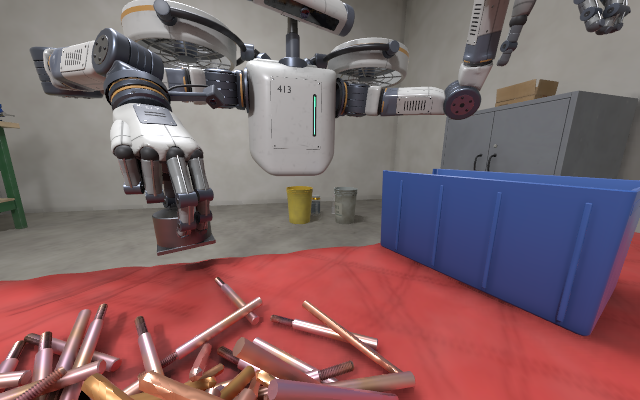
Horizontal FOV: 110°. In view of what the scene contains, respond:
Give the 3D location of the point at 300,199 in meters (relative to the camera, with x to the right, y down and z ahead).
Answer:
(-0.166, -0.004, 1.919)

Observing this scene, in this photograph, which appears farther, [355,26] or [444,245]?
[355,26]

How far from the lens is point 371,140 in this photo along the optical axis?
301.2cm

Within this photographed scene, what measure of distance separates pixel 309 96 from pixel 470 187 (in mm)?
470

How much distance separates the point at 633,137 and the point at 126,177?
203.8cm

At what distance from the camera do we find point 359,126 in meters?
2.93

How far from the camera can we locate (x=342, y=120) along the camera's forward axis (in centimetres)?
285.7

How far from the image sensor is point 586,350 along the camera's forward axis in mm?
176

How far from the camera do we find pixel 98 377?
2.98 inches

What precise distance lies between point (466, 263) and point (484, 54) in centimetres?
49.1

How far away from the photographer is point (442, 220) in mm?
277

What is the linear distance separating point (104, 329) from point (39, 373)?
5.2cm

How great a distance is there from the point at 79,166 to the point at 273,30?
2.43 meters

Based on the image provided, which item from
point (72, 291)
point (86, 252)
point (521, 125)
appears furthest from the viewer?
point (86, 252)

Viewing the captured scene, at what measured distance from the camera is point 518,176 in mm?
326

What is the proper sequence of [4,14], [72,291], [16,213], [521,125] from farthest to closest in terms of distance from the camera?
[4,14] → [16,213] → [521,125] → [72,291]

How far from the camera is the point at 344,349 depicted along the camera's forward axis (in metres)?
0.17

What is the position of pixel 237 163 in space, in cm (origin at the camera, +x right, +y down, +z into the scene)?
(-96.1, -42.5, 262.7)

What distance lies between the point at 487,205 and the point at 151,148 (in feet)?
1.13

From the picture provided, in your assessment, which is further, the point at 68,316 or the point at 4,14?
the point at 4,14

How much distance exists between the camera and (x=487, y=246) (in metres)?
0.24

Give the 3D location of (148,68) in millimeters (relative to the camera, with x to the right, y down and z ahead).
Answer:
(-226, -173, 297)

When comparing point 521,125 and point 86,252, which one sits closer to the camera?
point 521,125
